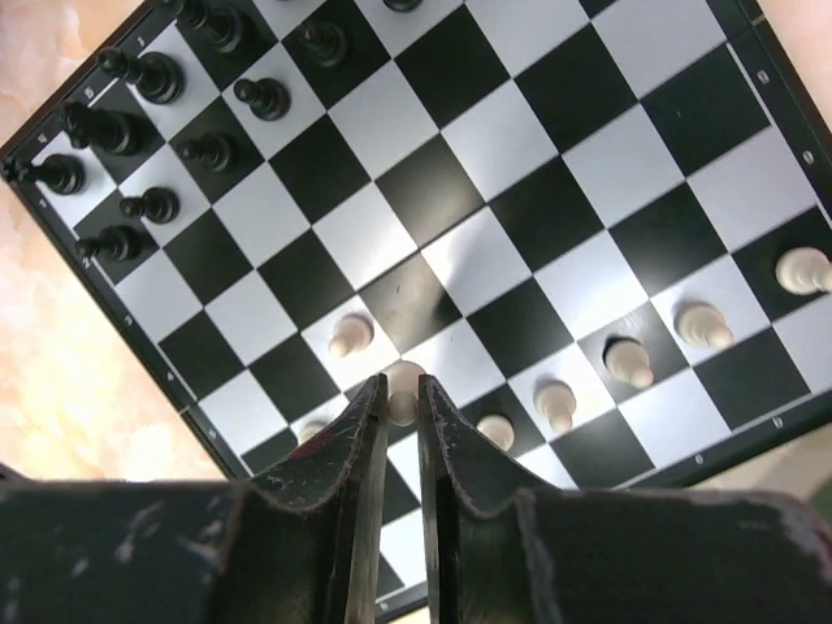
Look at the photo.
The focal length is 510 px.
[request] Fill the blank with left or right so the sentence is incorrect for the camera view: 'The gripper is not to the ___ of the pale pawn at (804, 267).'
Options: left | right
[reply] left
[request] With the least rotation, the arm should get the pale pawn off the edge of the image. Should the camera yaw right or left?
Options: left | right
[reply] left
